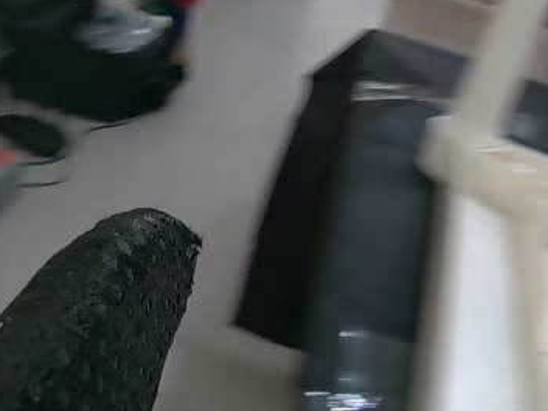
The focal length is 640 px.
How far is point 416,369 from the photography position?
0.283m

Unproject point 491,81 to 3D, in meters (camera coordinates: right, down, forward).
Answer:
(0.160, -0.091, 0.443)

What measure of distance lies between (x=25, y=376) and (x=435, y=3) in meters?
1.235

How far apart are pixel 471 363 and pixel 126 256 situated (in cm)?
24.1

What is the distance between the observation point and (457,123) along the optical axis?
46.4 cm

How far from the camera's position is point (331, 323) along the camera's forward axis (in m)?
0.309

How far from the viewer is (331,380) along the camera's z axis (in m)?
0.277

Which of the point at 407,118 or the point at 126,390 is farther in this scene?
the point at 407,118

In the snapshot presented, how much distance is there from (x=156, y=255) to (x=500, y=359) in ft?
0.805

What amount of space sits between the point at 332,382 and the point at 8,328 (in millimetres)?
218

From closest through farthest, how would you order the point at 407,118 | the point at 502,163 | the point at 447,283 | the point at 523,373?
the point at 523,373 → the point at 447,283 → the point at 502,163 → the point at 407,118

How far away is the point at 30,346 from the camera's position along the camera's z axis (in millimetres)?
70

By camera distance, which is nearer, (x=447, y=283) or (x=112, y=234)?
(x=112, y=234)

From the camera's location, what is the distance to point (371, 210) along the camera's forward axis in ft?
1.305

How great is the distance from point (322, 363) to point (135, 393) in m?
0.213

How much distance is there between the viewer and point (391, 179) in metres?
0.435

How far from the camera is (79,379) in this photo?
2.79 inches

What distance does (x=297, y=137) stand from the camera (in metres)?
0.907

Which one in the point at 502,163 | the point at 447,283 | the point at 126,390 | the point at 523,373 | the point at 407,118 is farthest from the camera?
the point at 407,118

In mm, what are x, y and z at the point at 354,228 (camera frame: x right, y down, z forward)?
(50, 14, 379)

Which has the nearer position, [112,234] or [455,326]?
[112,234]

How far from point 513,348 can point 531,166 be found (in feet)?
0.571

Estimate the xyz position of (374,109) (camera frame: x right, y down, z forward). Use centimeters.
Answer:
(9.0, -8.4, 54.3)
